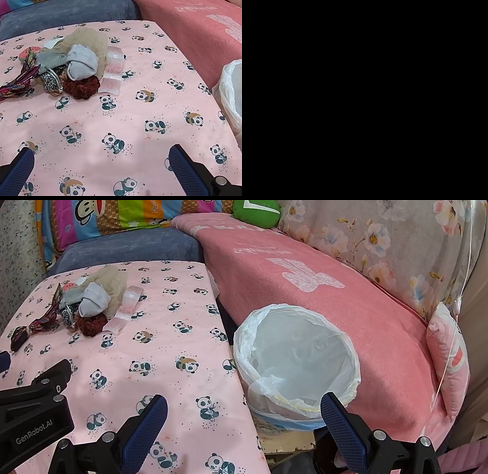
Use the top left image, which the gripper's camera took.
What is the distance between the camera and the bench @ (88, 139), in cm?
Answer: Around 25.4 cm
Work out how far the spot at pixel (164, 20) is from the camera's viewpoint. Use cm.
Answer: Around 64.6 cm
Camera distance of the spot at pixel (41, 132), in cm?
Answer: Around 25.6 cm
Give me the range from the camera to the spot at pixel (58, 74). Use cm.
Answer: Around 29.4 cm
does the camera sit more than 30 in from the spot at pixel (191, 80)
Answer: No
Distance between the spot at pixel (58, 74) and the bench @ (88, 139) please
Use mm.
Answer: Around 133 mm
